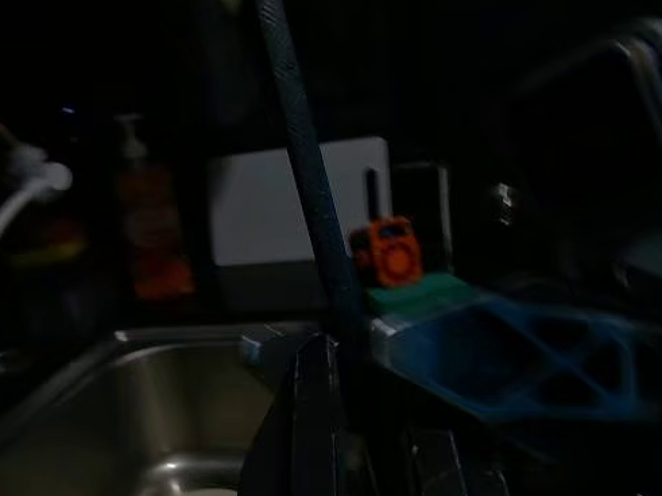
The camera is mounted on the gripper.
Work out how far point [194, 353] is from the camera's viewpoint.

Around 70.4 cm.

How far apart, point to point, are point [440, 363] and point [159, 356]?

Around 67.5 cm.

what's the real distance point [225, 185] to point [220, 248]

Around 10.8 cm.

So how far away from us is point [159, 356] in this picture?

Around 69.9 cm.

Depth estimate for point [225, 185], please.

Around 92.4 cm.

